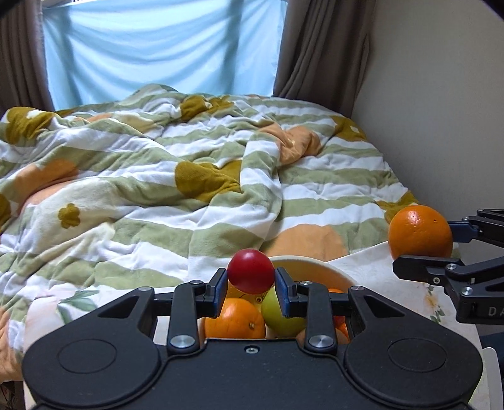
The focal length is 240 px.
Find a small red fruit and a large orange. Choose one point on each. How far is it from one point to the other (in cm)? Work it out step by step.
Small red fruit: pixel (251, 270), depth ≈ 13.8 cm
Large orange: pixel (420, 232), depth ≈ 13.9 cm
Difference across the image ≈ 12.5 cm
Depth difference = 13.9 − 13.8 = 0.1 cm
Straight-line distance = √(difference across the image² + depth difference²) = √(12.5² + 0.1²) = 12.5 cm
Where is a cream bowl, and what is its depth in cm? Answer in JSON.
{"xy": [318, 266], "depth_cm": 24.6}
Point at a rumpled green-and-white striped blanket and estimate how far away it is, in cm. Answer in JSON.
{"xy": [157, 177], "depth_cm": 54.1}
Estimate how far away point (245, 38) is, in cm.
96.9
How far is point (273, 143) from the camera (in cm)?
67.9
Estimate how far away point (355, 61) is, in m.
0.92
